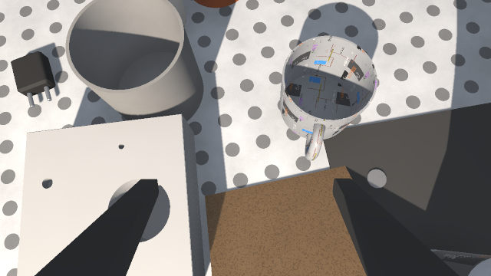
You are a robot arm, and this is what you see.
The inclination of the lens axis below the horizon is 74 deg.
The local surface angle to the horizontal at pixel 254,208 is 31 deg.
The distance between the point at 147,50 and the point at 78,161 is 15 centimetres.
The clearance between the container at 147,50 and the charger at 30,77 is 7 centimetres.
